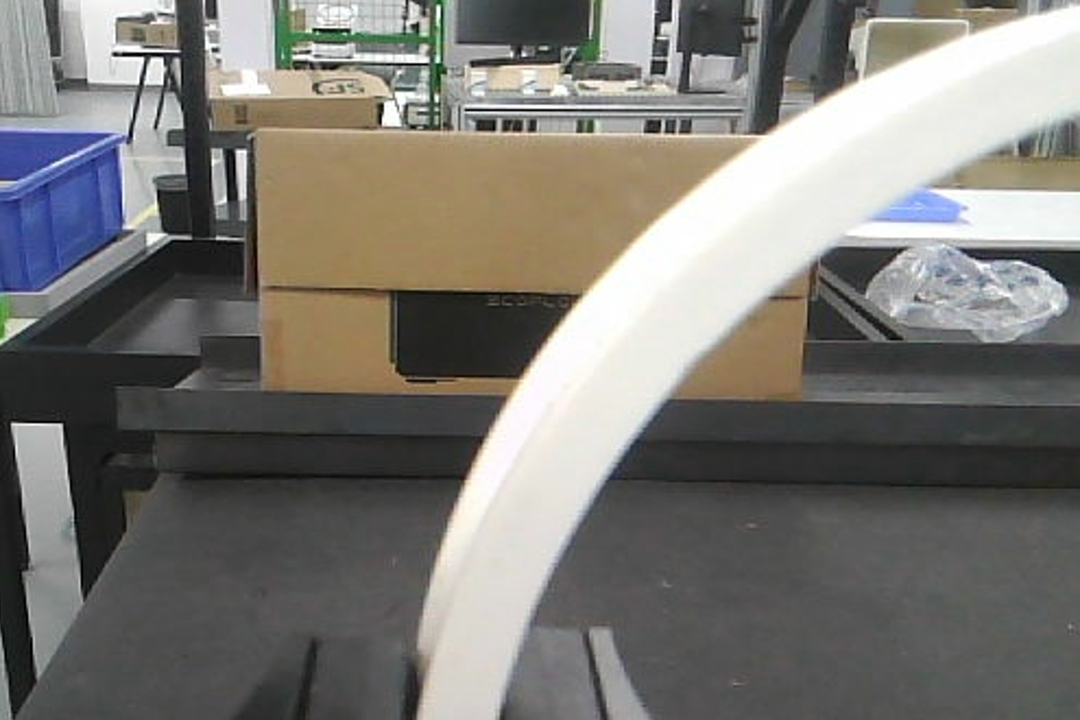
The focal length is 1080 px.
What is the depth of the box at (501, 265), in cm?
91.2
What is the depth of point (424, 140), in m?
0.87
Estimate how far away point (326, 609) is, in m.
0.75
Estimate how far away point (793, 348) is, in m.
0.93
